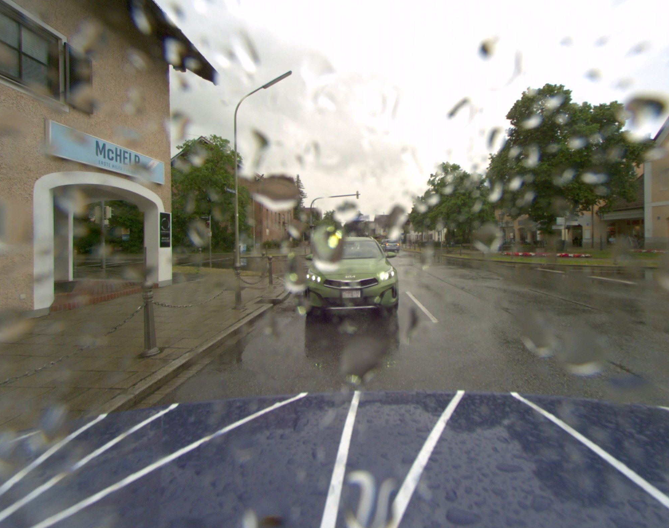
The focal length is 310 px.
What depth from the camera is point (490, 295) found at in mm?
7913

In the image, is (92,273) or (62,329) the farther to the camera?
(92,273)

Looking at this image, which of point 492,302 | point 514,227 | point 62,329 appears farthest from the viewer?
point 514,227

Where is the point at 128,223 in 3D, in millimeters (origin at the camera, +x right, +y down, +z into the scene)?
(-18946, -3880, 29822)

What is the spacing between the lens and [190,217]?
34.1m

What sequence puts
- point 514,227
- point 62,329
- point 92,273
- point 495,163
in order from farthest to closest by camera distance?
point 514,227 > point 495,163 > point 92,273 > point 62,329

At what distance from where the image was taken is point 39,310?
5844 mm

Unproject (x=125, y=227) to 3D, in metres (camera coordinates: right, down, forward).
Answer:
(-19.65, -3.63, 30.59)

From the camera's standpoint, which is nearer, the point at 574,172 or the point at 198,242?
the point at 574,172

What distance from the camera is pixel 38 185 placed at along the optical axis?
5.67 meters

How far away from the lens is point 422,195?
59.4m

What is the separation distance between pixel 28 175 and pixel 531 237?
4694 cm

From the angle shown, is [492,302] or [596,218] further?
[596,218]

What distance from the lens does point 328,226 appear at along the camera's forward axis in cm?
5306

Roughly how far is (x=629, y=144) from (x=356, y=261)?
22043 mm

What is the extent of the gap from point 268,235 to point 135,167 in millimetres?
40578

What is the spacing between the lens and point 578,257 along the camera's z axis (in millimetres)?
19054

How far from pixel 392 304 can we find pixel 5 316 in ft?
20.5

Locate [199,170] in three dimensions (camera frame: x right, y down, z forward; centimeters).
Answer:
(-1273, -904, 2977)

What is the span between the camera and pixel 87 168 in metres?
6.47

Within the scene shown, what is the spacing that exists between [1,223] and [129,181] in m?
2.68

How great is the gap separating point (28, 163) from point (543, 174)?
978 inches

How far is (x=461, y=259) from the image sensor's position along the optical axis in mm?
22569
